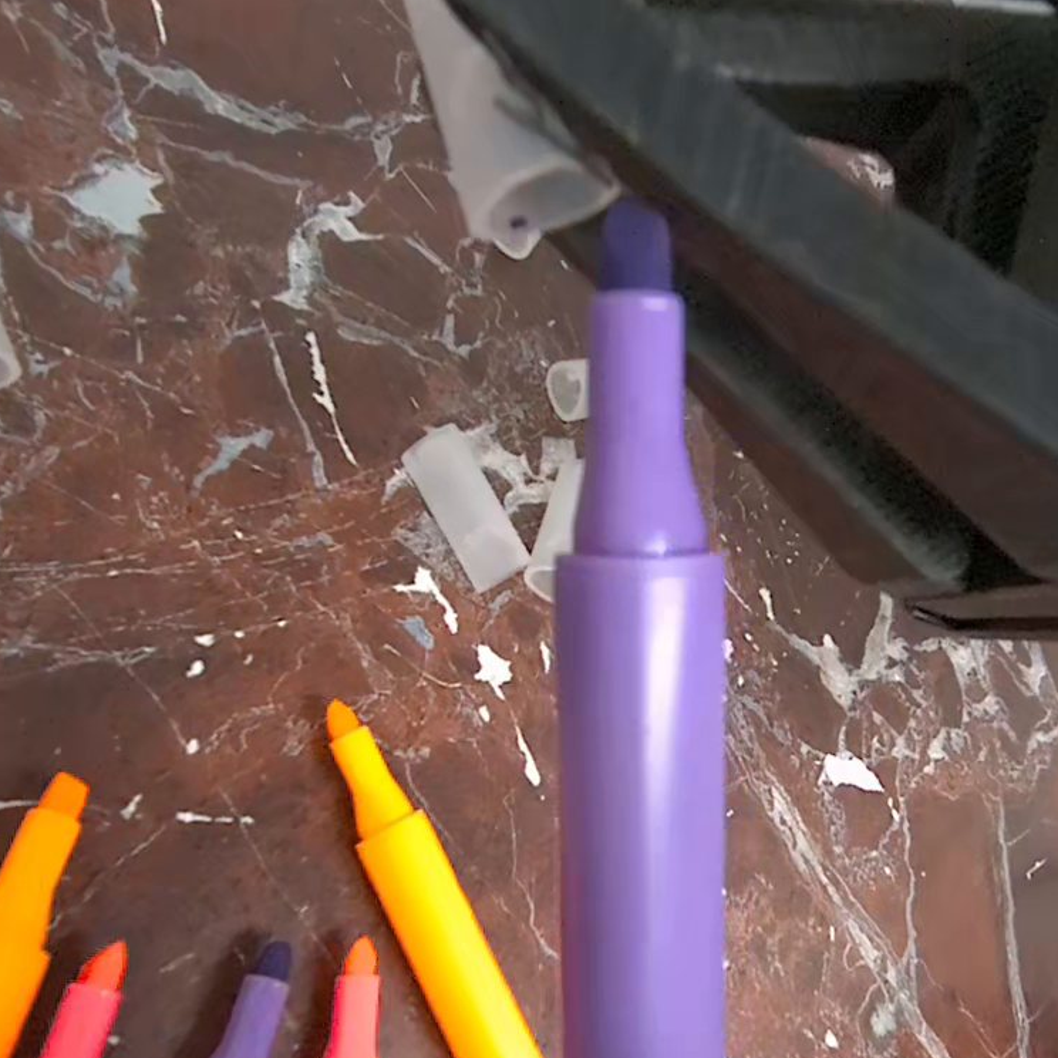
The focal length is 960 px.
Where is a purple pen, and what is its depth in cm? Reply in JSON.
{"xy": [639, 572], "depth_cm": 7.0}
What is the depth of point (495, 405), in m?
0.257
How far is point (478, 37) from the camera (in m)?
0.080
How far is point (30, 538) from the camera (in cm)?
17.5
